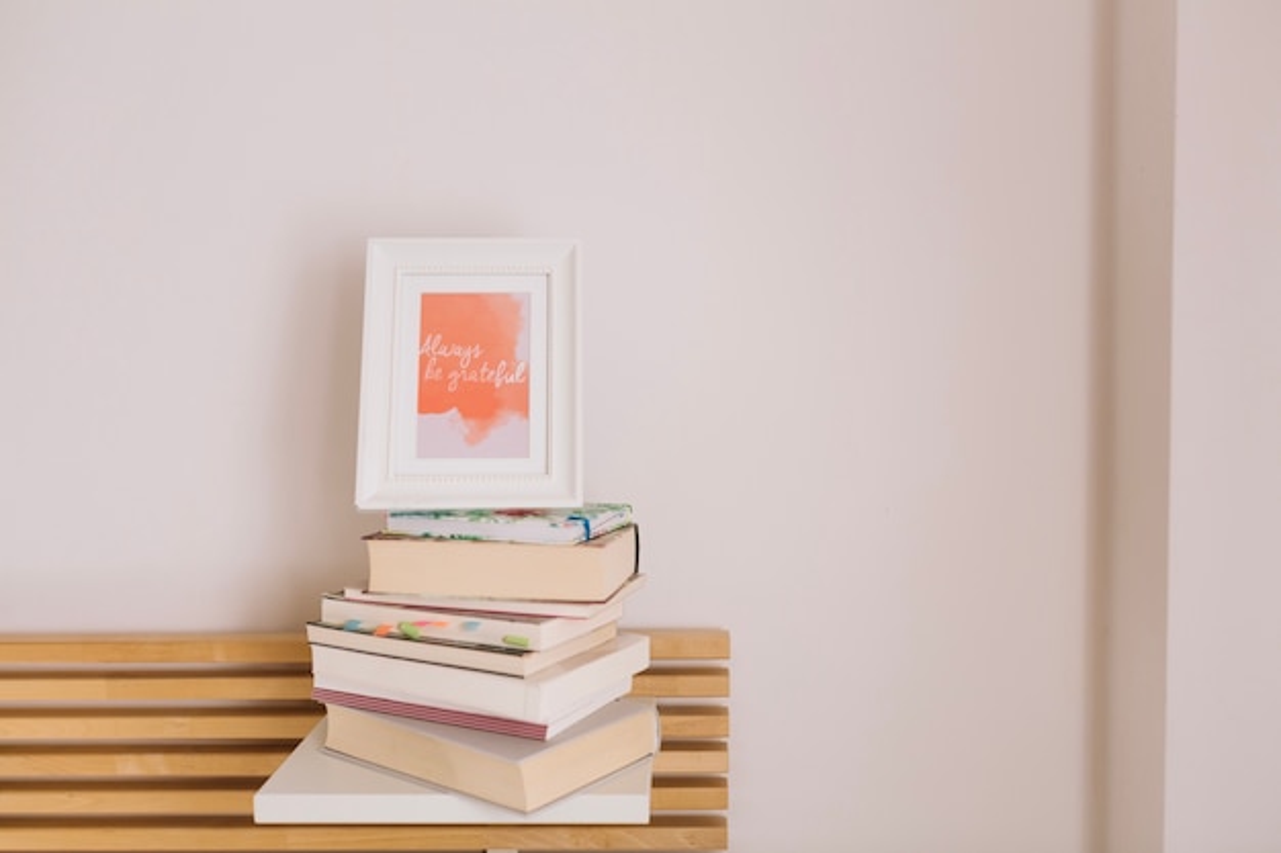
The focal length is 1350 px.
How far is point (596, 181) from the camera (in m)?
1.285
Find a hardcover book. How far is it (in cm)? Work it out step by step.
Pixel: (426, 802)
Opposite edges: (258, 790), (647, 806)
Span in pixels = √((647 − 258)² + (806 − 790)²) = 389 px
Real span ≈ 29.1 cm
Distance = focal length × real span ÷ span in pixels = 1350 × 29.1 ÷ 389 = 101.0 cm
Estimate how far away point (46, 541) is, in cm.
128.2
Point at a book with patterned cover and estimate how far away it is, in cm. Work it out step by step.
Pixel: (512, 524)
Opposite edges: (387, 524), (631, 522)
Span in pixels = √((631 − 387)² + (524 − 522)²) = 244 px
Real span ≈ 19.3 cm
Distance = focal length × real span ÷ span in pixels = 1350 × 19.3 ÷ 244 = 106.8 cm
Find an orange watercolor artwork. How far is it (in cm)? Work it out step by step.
Pixel: (473, 375)
Opposite edges: (471, 457), (475, 293)
Span in pixels = √((475 − 471)² + (457 − 293)²) = 164 px
Real span ≈ 13.8 cm
Distance = focal length × real span ÷ span in pixels = 1350 × 13.8 ÷ 164 = 113.6 cm
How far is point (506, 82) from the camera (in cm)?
128.3
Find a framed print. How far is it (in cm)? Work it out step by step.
Pixel: (469, 375)
Opposite edges: (463, 506), (477, 240)
Span in pixels = √((477 − 463)² + (506 − 240)²) = 266 px
Real span ≈ 22.5 cm
Distance = focal length × real span ÷ span in pixels = 1350 × 22.5 ÷ 266 = 114.2 cm
